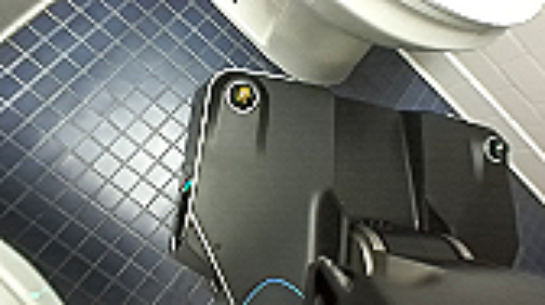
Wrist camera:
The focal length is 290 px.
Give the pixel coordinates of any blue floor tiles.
(98, 121)

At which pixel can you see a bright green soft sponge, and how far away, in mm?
I'd need a view that shows the bright green soft sponge, and this one doesn't.

